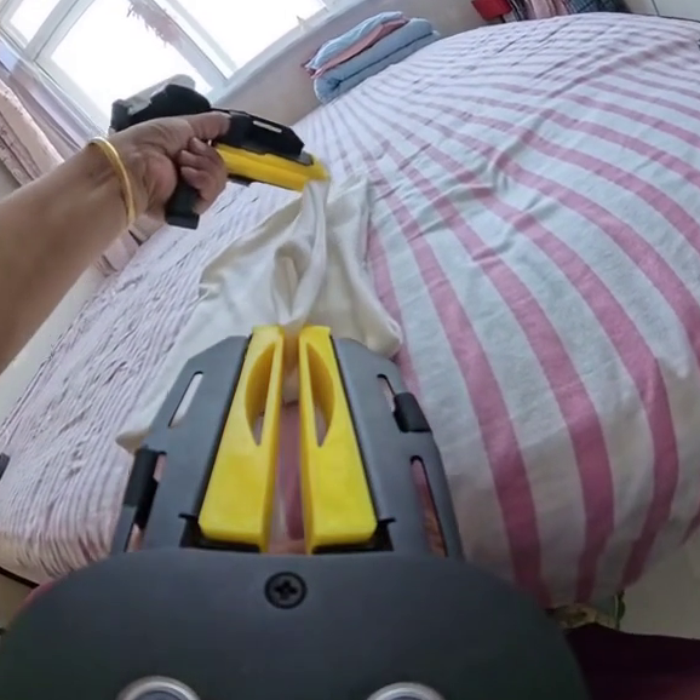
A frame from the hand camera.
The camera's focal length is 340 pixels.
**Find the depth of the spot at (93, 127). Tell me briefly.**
1.96 m or so.

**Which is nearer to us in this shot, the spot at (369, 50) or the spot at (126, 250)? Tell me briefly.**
That's the spot at (369, 50).

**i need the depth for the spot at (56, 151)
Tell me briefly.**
Somewhere near 1.73 m.

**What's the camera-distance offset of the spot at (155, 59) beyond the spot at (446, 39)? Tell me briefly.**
Depth difference is 0.68 m.

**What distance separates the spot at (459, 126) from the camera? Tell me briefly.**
Looks like 0.44 m.

